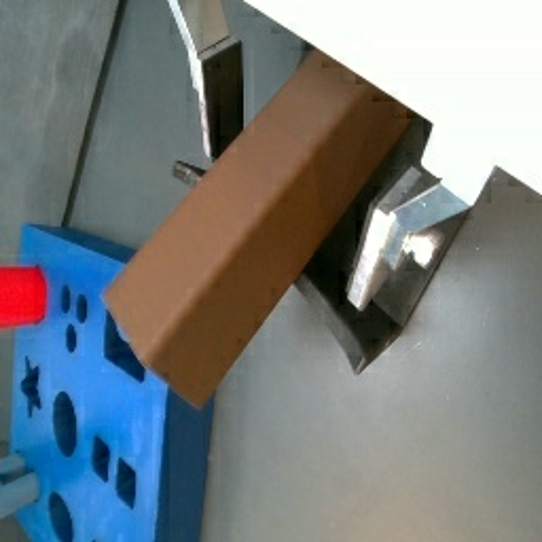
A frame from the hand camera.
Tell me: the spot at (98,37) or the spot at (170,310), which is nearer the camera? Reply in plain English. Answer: Between the spot at (98,37) and the spot at (170,310), the one closer to the camera is the spot at (170,310).
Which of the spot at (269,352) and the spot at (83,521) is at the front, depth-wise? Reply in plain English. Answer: Between the spot at (83,521) and the spot at (269,352), the nearer to the camera turns out to be the spot at (269,352).
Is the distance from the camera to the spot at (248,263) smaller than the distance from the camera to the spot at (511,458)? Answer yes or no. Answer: yes
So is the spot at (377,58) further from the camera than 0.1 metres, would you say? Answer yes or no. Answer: no
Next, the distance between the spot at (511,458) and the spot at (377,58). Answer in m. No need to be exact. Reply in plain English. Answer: Taking depth into account, the spot at (511,458) and the spot at (377,58) are 0.16 metres apart.
